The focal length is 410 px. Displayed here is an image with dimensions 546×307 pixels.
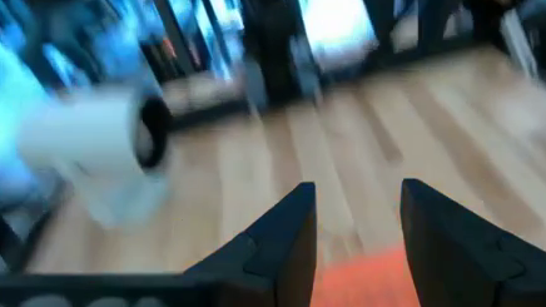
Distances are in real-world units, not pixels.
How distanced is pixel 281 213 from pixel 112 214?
52.2 centimetres

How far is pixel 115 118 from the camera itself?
47.5cm

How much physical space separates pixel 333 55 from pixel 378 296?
0.49m

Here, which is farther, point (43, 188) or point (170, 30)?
point (170, 30)

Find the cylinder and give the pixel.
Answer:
[98, 144]

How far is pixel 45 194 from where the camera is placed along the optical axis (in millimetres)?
622

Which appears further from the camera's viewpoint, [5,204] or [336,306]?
[5,204]

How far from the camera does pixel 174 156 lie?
0.65 meters

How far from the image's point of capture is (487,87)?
56.3 cm

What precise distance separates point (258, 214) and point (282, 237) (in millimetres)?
430

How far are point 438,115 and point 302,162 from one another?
0.20 m

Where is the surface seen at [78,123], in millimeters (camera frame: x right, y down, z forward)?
(-216, -35, 483)

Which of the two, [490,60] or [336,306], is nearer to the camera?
[336,306]

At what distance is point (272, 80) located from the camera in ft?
2.18

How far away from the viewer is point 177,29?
1.95 m

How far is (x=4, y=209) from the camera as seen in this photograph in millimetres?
611

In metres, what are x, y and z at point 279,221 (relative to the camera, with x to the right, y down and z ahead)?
(0.002, 0.013, 0.081)

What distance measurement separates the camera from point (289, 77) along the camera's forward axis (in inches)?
26.12
